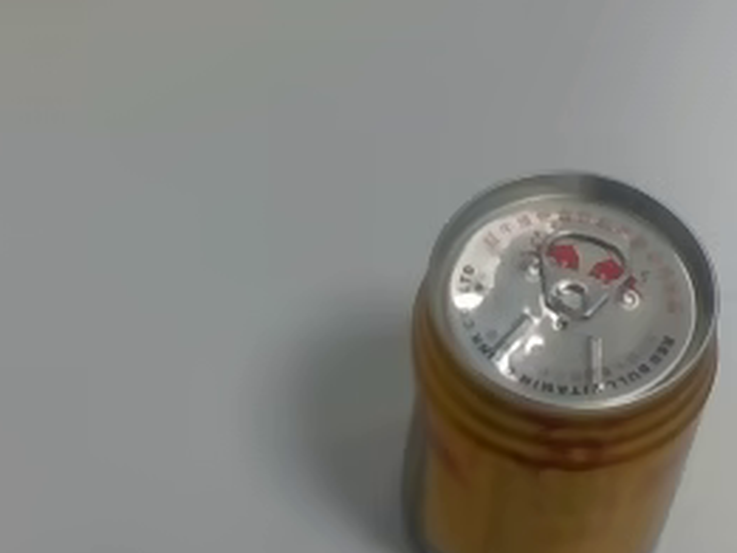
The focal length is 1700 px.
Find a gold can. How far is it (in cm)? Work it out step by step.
Location: (560, 396)
Edge pixels: (414, 386), (707, 401)
Apparent size = √((707 − 414)² + (401 − 386)²) = 293 px
Physical size ≈ 6.1 cm
Distance = focal length × physical size / apparent size = 1700 × 6.1 / 293 = 35.4 cm
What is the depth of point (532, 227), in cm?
36.1
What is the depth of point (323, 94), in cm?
49.8
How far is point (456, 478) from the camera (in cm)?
36.3
